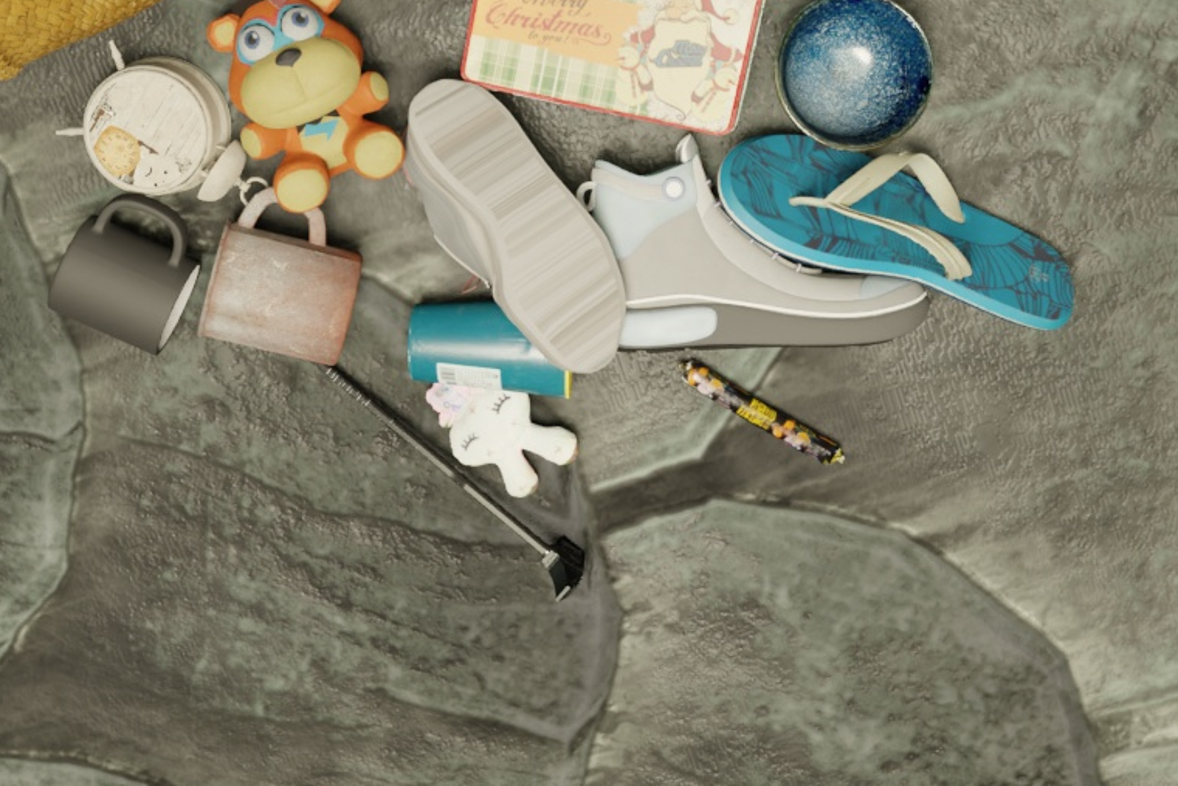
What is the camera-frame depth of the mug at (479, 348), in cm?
107.6
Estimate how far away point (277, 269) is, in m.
1.005
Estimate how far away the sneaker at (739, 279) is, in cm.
105.7
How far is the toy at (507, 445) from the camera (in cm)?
110.6
